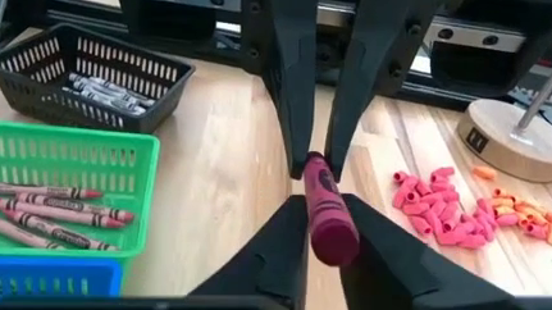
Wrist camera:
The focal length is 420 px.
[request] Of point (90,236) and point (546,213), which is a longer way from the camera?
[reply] Point (546,213), it's more distant.
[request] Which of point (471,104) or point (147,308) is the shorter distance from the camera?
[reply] I'd say point (147,308).
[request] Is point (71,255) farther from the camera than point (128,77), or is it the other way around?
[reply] Looks like point (128,77).
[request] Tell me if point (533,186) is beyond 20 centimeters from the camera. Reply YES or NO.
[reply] YES
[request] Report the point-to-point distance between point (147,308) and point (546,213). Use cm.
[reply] They're about 50.9 centimeters apart.
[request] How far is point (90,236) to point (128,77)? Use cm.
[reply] Just about 20.4 centimeters.
